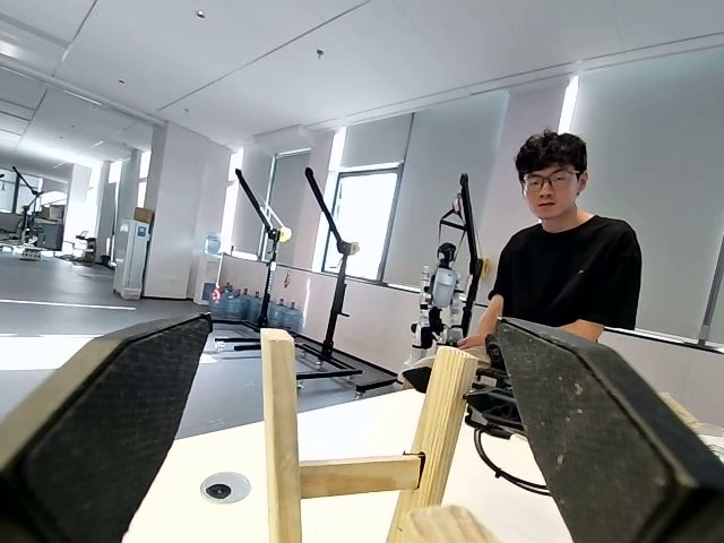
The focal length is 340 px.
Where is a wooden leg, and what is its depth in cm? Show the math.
Location: (454, 370)
Endpoints: (415, 443), (453, 453)
Size in pixels = sqrt((453 - 415)^2 + (453 - 443)^2) = 39 px
Real size: about 3.0 cm
Depth = focal length * real size / size in pixels = 340 * 3.0 / 39 = 26.2 cm
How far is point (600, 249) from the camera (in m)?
1.023
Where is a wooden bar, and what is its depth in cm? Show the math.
Location: (376, 474)
Endpoints: (360, 459), (362, 492)
Size in pixels = sqrt((362 - 360)^2 + (492 - 459)^2) = 33 px
Real size: about 2.3 cm
Depth = focal length * real size / size in pixels = 340 * 2.3 / 33 = 23.7 cm
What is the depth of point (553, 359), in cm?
7.0
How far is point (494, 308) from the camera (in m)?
1.278
